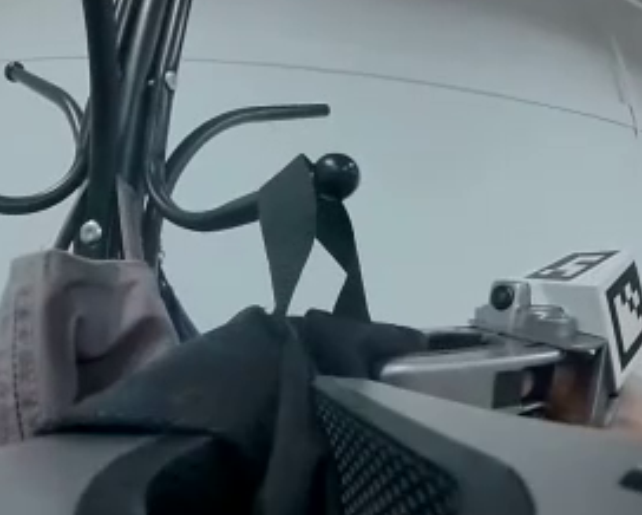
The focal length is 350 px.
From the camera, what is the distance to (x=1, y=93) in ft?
3.140

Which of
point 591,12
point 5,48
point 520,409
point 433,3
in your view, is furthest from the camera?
point 591,12

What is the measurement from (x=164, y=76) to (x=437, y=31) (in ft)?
5.134

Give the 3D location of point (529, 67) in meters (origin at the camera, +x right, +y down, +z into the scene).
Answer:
(1.022, -0.860, 1.432)

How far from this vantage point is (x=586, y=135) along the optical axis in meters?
1.485

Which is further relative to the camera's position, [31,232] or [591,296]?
[31,232]

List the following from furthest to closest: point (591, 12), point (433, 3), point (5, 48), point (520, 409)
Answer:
1. point (591, 12)
2. point (433, 3)
3. point (5, 48)
4. point (520, 409)

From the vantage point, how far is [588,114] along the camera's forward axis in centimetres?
150.3

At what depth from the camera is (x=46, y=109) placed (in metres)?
1.004

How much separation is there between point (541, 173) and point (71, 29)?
6.730 feet

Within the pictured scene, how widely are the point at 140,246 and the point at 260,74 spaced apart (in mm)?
1206

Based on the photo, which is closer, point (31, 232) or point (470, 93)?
point (31, 232)

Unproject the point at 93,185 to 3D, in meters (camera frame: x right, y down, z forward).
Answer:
(-0.114, -0.033, 0.154)

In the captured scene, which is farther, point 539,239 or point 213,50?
point 539,239

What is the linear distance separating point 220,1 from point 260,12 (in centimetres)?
17.5

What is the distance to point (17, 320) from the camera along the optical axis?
98 millimetres

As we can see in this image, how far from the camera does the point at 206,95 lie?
1.123 metres

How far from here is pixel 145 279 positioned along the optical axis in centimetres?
15.3

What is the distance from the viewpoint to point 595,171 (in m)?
1.483

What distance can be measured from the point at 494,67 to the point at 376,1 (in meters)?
0.606

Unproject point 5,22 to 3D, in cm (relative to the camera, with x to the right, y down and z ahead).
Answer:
(-132.2, -94.3, 94.4)

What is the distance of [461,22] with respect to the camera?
1.361 m

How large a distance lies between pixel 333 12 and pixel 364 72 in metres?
0.300
